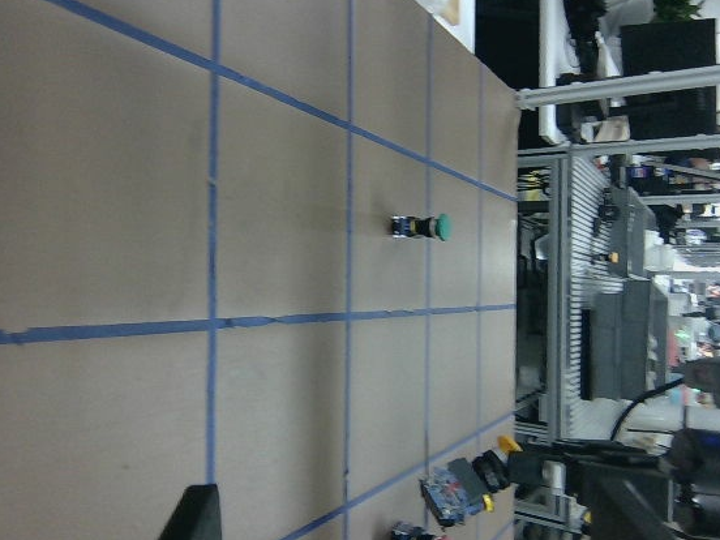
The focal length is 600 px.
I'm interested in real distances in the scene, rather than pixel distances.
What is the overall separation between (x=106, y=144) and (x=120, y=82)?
51mm

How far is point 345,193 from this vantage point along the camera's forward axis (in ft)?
2.43

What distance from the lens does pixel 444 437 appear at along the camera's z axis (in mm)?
1014

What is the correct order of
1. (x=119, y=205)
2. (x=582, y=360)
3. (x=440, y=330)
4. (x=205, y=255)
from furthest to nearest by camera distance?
1. (x=582, y=360)
2. (x=440, y=330)
3. (x=205, y=255)
4. (x=119, y=205)

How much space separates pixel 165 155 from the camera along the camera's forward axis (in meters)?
0.51

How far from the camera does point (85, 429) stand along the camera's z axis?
44.8cm

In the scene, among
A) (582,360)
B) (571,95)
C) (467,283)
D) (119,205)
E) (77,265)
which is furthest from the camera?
(582,360)

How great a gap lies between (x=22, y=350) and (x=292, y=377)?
305 millimetres

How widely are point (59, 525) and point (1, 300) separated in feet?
0.56

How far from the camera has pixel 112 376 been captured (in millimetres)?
468

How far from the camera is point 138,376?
0.49m

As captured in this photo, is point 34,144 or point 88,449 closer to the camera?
point 34,144

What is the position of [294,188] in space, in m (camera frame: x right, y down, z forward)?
(-0.071, -0.088, 0.655)

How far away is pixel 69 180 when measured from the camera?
1.421ft

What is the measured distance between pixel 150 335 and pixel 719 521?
0.44m

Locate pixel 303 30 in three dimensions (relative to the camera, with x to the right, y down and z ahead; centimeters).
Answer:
(-6.2, -26.2, 66.0)

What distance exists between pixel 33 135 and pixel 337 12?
0.42 m

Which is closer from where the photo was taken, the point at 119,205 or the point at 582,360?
the point at 119,205

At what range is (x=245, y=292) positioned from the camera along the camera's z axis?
0.59 meters

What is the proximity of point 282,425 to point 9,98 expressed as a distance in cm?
40.5

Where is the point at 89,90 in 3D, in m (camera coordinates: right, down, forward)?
(-0.200, -0.133, 0.445)

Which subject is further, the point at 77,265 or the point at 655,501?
the point at 77,265

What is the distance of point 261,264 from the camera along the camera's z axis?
0.61m
